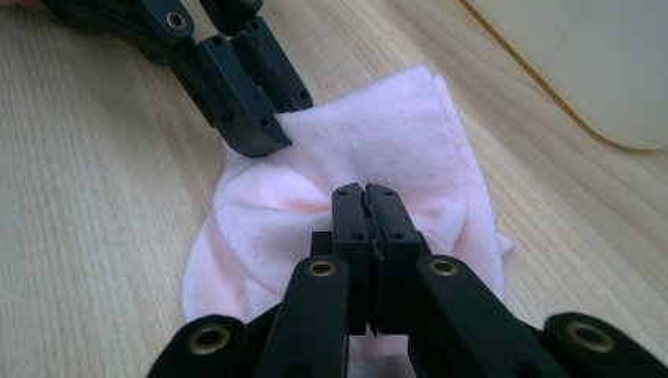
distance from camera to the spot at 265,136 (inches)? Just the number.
4.3

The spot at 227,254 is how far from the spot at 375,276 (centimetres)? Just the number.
4.3

